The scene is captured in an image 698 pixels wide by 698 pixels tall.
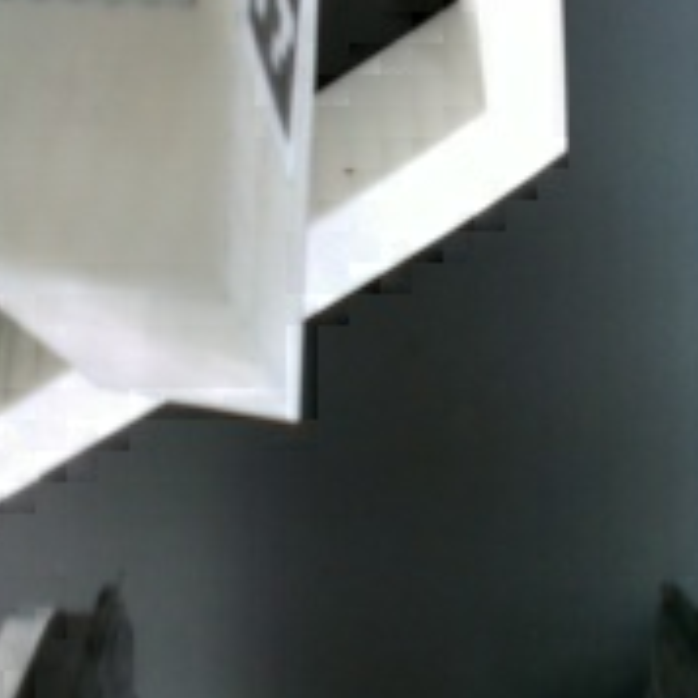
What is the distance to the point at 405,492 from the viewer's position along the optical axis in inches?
11.63

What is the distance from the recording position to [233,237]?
0.07 m

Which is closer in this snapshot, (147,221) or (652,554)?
(147,221)

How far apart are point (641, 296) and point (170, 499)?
204mm

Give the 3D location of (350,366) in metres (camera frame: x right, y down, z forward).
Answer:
(0.001, 0.004, 0.249)

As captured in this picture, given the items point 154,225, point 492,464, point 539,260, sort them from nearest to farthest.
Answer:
1. point 154,225
2. point 539,260
3. point 492,464

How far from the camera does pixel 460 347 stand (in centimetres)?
25.3

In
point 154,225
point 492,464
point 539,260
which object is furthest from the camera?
point 492,464

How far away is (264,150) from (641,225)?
0.20 m

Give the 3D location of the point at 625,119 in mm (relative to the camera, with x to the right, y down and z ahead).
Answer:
(94, -44, 210)

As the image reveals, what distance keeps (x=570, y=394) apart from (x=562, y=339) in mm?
25

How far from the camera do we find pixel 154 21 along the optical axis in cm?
7.0

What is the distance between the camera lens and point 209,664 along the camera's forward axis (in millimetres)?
344

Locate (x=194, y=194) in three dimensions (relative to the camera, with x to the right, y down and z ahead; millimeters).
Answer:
(-17, -10, 68)

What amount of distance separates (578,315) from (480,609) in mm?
143

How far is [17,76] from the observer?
0.07 m

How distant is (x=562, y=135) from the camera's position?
170 mm

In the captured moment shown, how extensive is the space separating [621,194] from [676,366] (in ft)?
0.27

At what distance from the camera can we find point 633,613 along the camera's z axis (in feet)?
1.30

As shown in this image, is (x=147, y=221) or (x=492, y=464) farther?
(x=492, y=464)

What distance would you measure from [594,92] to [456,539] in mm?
159

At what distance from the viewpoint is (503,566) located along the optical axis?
343 millimetres

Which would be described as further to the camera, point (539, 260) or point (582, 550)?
point (582, 550)
